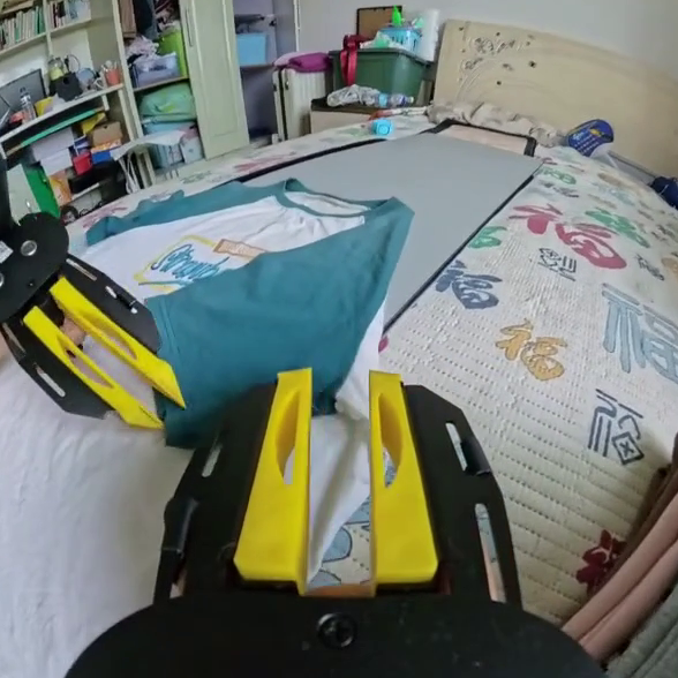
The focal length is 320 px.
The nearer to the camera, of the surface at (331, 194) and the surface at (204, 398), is the surface at (204, 398).
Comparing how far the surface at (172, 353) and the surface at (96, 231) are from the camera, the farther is the surface at (96, 231).
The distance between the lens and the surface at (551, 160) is 46.5 inches.
